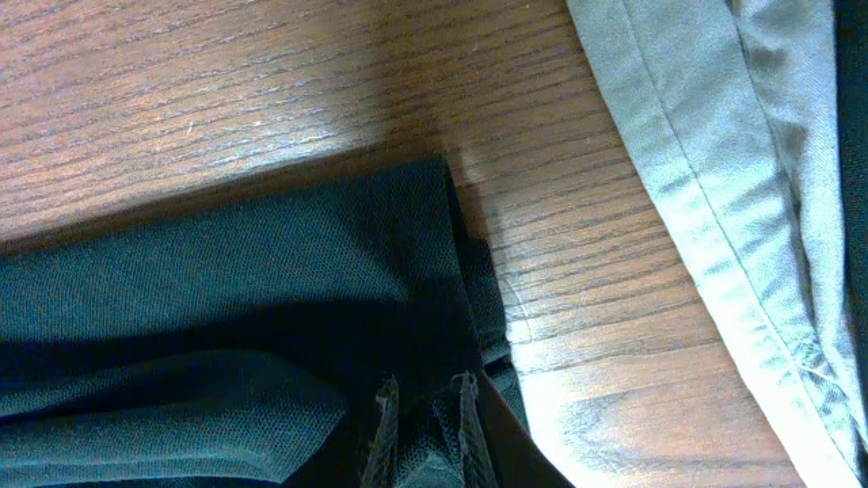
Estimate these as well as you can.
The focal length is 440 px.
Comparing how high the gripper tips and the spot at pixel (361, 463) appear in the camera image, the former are higher.
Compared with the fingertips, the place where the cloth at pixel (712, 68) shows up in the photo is higher.
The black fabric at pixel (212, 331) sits 8.0 cm from the gripper's fingertips.
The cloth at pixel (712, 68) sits 10.7 cm from the gripper's fingertips.
